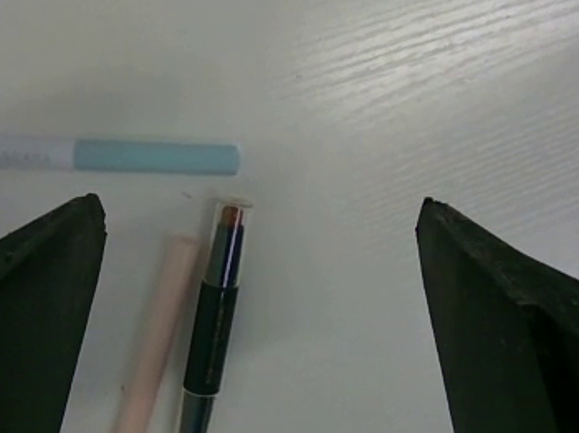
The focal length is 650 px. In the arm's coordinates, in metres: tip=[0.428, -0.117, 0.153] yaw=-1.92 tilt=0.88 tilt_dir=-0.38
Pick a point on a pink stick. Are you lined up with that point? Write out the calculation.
Pink stick: at (174, 283)
Spot straight below the gripper: (261, 176)
Error right in the picture ~ -0.039 m
Error up in the picture ~ -0.046 m
Picture right, in the arm's axes = (cos(yaw), sin(yaw)) = (cos(-1.92), sin(-1.92)) = (-0.342, -0.940)
Picture up, in the arm's axes = (-sin(yaw), cos(yaw)) = (0.940, -0.342)
Move = error right * picture right + error up * picture up = -0.039 * (-0.342, -0.940) + (-0.046) * (0.940, -0.342) = (-0.030, 0.052) m
Target = tip + move = (0.428, -0.117) + (-0.030, 0.052) = (0.398, -0.065) m
Length of the move = sqrt((-0.030)**2 + 0.052**2) = 0.060 m
Lined up (within 0.02 m)? 0.060 >= 0.02, so no
